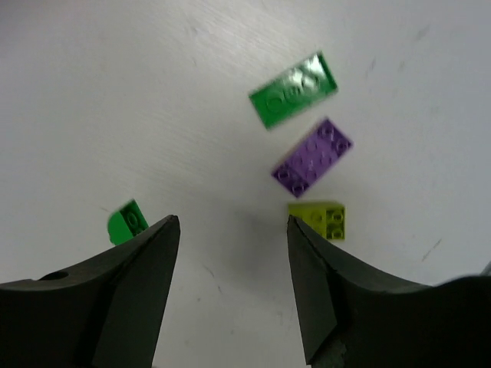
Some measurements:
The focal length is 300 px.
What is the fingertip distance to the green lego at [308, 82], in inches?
5.7 inches.
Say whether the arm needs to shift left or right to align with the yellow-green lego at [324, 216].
Right.
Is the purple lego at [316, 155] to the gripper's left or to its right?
Right.
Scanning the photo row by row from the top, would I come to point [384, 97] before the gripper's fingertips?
Yes.
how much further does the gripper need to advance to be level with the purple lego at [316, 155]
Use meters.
0.089 meters.
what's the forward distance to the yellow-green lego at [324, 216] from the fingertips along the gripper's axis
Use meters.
0.059 meters.
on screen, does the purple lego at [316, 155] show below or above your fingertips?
Above.
